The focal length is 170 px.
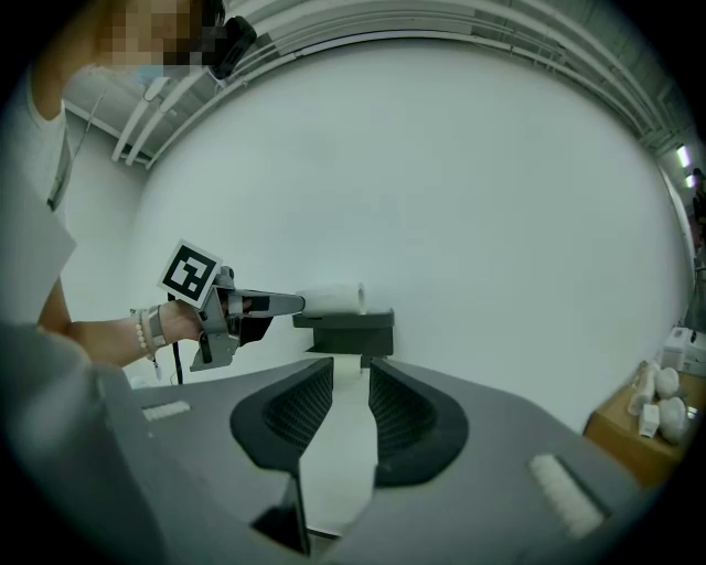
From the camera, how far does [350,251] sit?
1.102 feet

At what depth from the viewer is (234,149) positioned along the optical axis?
498 millimetres

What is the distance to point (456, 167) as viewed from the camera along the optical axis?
1.029 ft

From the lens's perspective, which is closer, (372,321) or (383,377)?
(383,377)

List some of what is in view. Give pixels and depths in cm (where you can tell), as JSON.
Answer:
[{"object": "holder", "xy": [351, 330]}, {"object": "roll", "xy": [331, 297], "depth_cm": 24.1}]

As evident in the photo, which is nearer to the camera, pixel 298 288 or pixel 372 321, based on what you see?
pixel 372 321

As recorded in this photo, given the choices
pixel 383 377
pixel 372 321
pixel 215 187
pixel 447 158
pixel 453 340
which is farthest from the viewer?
pixel 215 187

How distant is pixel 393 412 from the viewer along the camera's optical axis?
77 millimetres

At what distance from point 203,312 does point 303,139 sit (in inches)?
21.12

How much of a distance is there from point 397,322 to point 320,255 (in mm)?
207

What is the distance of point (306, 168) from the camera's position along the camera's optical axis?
393 millimetres

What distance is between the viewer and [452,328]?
0.275 m

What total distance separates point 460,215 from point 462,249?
0.075 meters

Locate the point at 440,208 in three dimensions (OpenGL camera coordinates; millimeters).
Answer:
(185, 146, -310)

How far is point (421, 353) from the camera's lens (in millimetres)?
280

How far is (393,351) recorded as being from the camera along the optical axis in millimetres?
280

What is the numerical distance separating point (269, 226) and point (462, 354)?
0.514 meters

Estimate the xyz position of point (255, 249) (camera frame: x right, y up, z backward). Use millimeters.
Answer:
(-247, 71, -387)
